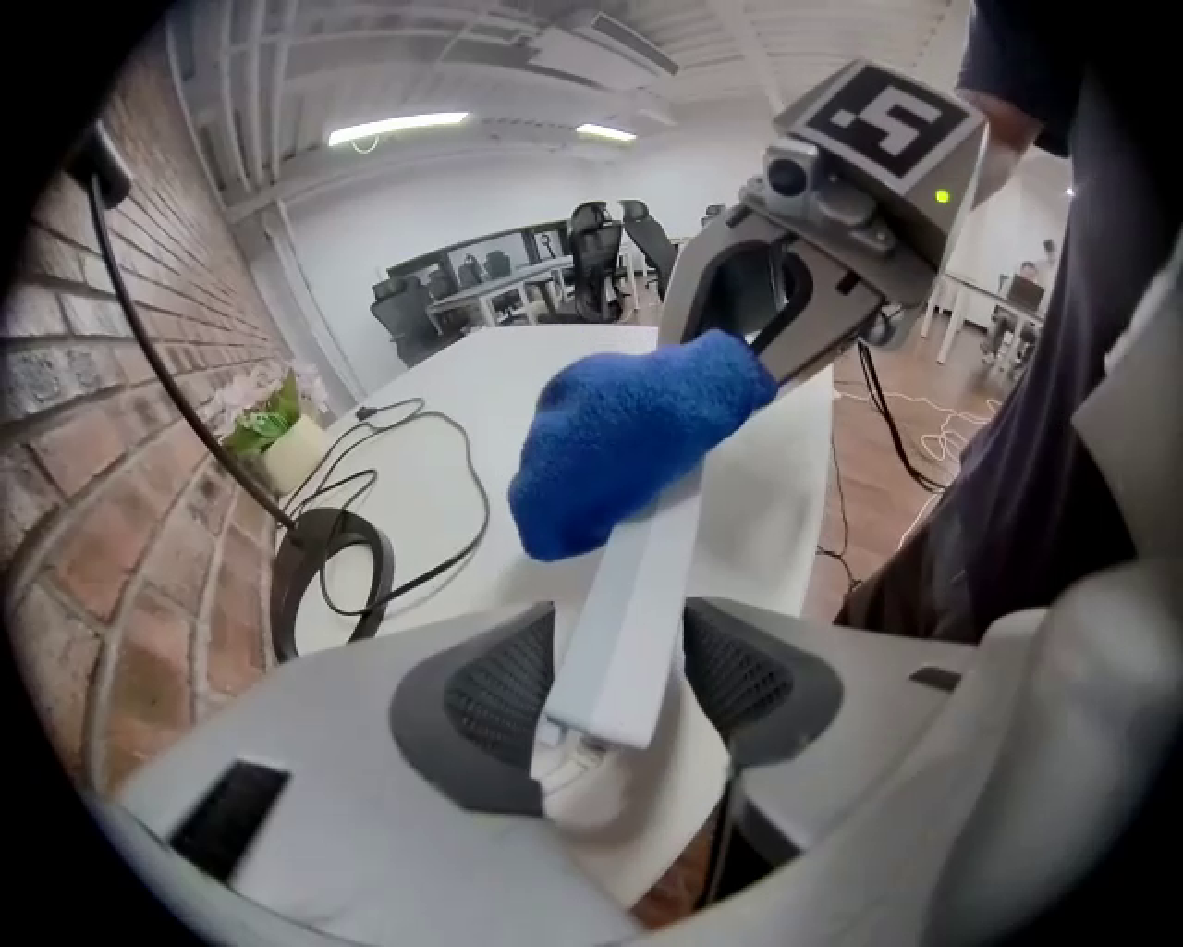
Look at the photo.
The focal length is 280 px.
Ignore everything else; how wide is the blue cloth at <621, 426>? 5.1 cm
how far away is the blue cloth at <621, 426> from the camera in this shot 8.3 cm
